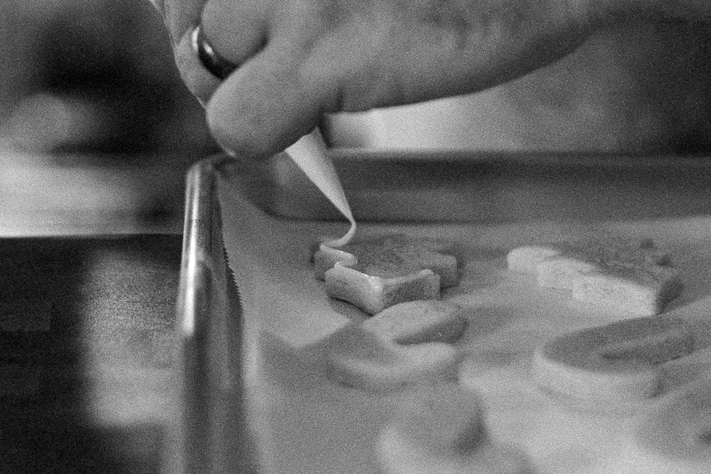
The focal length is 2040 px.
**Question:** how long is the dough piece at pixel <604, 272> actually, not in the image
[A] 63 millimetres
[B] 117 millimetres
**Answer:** [A] 63 millimetres

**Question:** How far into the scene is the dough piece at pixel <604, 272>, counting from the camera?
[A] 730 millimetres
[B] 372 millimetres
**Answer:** [A] 730 millimetres

